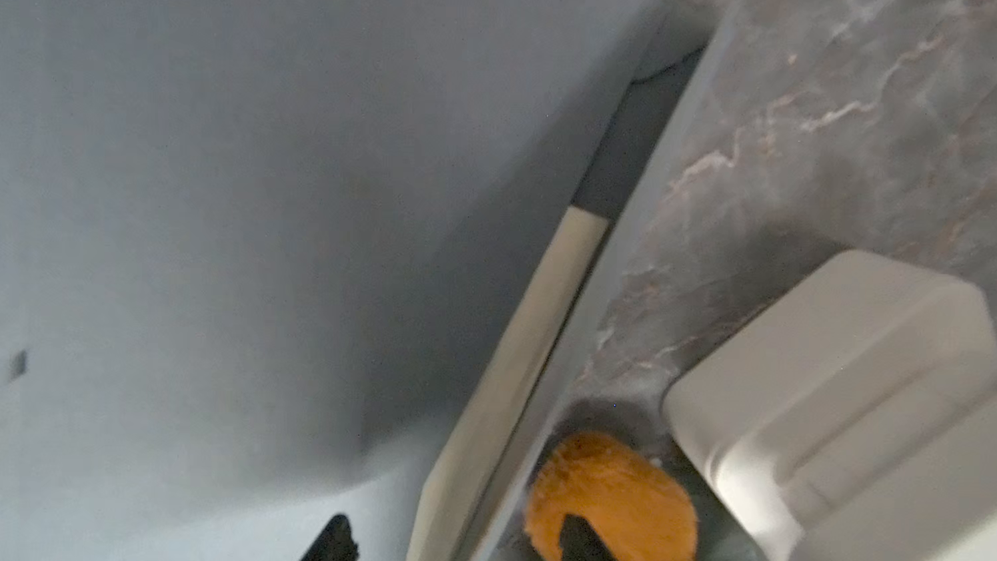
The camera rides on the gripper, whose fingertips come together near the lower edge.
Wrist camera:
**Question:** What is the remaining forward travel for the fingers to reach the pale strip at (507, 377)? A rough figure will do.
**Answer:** around 0.02 m

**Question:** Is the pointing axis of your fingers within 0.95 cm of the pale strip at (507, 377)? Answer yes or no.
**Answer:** no

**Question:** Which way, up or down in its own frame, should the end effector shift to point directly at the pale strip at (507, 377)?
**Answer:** up

